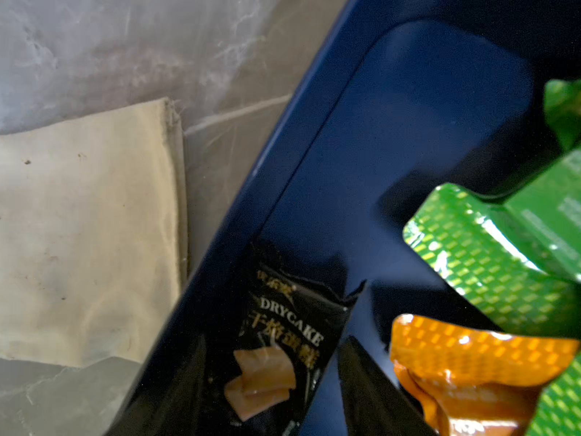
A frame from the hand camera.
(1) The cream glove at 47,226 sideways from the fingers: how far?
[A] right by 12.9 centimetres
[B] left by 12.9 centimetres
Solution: B
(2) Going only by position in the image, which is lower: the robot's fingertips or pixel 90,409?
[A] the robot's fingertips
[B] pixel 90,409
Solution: B
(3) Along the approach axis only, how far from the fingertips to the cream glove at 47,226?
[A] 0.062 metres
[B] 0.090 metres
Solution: A
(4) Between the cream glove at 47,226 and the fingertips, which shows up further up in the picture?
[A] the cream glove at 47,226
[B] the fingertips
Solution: A
